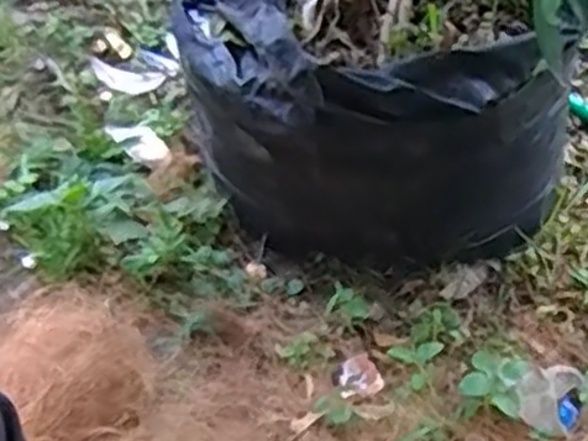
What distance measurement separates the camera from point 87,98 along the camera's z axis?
1.078 metres

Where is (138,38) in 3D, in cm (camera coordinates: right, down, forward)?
(-18.9, -22.3, 117.0)

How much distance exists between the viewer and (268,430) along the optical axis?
0.763 m

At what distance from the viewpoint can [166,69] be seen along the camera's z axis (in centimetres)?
112.1

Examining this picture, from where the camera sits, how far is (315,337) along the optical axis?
83.2cm

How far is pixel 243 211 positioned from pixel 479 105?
11.34 inches

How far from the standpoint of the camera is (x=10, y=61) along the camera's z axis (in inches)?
44.72

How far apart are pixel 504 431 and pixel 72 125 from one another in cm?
57.6

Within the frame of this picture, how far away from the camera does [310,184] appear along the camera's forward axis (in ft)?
2.670

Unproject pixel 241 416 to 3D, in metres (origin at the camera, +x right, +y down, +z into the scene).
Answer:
(-0.046, 0.174, 0.771)

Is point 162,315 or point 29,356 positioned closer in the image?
point 29,356

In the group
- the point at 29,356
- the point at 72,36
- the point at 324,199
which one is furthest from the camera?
the point at 72,36

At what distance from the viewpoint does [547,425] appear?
2.415 feet

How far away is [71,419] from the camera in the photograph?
69.8cm

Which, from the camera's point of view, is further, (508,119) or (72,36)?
(72,36)

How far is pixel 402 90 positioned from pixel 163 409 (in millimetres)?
326

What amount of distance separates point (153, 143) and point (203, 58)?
247 mm

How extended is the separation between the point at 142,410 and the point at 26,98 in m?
0.505

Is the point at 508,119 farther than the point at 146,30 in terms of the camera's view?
No

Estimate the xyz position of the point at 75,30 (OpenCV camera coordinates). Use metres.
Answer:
(-0.264, -0.230, 1.168)

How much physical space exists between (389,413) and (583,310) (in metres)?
0.256

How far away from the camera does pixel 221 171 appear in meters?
0.929

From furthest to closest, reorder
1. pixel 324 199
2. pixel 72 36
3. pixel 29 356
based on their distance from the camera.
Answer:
1. pixel 72 36
2. pixel 324 199
3. pixel 29 356
